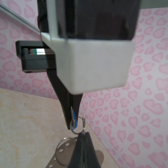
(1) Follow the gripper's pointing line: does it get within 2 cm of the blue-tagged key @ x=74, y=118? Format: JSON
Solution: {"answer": true}
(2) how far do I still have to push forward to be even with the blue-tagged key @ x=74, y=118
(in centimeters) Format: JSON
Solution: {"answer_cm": 2.6}
